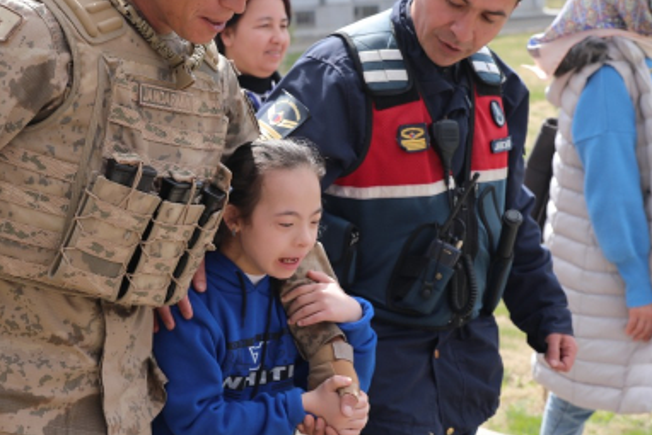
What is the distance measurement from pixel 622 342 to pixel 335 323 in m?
1.92

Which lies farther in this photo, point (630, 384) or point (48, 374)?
point (630, 384)

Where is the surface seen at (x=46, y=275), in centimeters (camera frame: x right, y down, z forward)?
(-54, 11, 236)

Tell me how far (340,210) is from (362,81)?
1.11 feet

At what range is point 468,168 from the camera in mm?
3291

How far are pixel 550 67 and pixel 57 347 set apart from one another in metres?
2.57

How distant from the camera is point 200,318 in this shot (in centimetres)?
265

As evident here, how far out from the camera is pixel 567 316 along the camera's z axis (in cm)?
365

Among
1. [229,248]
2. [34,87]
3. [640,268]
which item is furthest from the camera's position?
[640,268]

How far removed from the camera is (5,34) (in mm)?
2255

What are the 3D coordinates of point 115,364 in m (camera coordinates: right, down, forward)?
(-0.43, 0.30, 2.48)

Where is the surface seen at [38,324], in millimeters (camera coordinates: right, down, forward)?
(-570, 213, 2416)

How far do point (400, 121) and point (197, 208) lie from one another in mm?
878

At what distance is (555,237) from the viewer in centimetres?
456

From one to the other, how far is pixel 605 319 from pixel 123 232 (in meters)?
2.50

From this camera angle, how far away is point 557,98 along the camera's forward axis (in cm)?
449

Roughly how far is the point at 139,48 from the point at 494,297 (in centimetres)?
139

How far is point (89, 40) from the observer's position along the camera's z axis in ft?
7.67

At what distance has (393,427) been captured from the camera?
3158 mm

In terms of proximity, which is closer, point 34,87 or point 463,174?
point 34,87

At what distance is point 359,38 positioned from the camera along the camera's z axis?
3.26 metres

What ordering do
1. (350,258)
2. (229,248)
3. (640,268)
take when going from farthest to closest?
(640,268) > (350,258) > (229,248)

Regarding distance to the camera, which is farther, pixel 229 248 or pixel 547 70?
pixel 547 70
